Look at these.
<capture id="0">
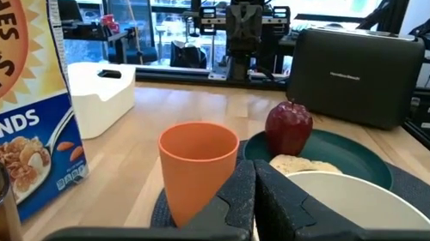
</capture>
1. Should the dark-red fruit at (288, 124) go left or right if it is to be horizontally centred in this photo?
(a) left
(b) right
a
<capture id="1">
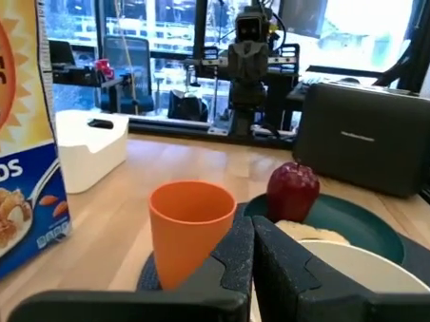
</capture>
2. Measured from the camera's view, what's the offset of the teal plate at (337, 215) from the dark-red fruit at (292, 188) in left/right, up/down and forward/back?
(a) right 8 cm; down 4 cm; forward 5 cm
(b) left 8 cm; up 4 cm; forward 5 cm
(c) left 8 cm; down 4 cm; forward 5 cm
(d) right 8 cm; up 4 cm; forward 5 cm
a
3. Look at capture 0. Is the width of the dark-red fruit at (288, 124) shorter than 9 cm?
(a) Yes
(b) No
a
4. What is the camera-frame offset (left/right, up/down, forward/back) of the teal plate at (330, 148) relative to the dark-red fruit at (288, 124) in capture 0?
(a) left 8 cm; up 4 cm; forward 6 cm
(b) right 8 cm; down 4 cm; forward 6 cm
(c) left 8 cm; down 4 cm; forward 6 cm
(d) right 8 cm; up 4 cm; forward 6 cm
b
